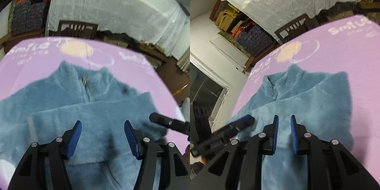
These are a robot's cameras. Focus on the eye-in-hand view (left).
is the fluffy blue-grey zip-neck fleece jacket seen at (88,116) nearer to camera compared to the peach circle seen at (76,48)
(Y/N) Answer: Y.
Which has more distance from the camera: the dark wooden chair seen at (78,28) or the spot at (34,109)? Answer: I'd go with the dark wooden chair seen at (78,28).
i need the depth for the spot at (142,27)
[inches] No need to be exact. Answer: 30 inches, roughly.
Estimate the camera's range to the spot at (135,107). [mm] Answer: Around 206 millimeters.
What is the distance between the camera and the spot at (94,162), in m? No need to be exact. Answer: 0.11 meters.
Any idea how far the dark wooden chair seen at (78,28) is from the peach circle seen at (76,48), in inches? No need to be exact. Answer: 23 inches
